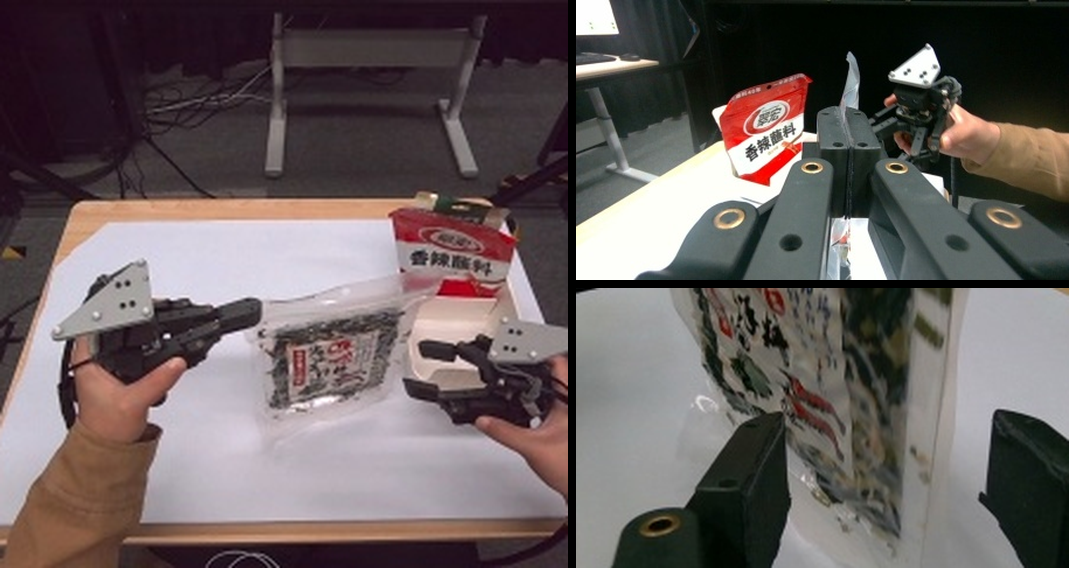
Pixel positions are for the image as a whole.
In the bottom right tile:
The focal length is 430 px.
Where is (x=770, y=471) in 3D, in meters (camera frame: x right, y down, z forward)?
(-0.010, 0.008, 0.085)

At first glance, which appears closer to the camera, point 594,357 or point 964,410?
point 964,410

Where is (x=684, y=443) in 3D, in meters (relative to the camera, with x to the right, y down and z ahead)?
(-0.100, 0.011, 0.320)

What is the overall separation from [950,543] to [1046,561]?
174 millimetres

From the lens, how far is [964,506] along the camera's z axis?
0.847ft

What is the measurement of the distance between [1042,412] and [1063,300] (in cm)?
19.8

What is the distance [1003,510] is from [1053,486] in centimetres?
2.1

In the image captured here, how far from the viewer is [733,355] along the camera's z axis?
192mm

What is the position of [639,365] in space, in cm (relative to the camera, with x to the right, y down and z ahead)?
(-16.7, -5.8, 40.0)

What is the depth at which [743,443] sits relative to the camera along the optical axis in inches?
3.48

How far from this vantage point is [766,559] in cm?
8.3

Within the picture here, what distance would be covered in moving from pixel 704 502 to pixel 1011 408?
0.300 meters

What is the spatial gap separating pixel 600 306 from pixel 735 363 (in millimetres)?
377

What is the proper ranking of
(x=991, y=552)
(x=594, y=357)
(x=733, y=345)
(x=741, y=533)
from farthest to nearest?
(x=594, y=357) > (x=991, y=552) > (x=733, y=345) > (x=741, y=533)

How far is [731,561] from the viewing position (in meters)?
0.073

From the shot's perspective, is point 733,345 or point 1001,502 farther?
point 733,345

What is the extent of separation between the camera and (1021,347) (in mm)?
378

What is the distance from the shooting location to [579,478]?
304mm

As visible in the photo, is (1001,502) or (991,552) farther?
(991,552)

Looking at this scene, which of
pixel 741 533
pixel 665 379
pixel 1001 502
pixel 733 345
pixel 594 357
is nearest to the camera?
pixel 741 533

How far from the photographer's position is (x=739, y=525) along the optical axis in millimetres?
71

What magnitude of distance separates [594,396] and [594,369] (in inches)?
1.67

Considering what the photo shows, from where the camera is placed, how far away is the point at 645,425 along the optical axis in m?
0.338
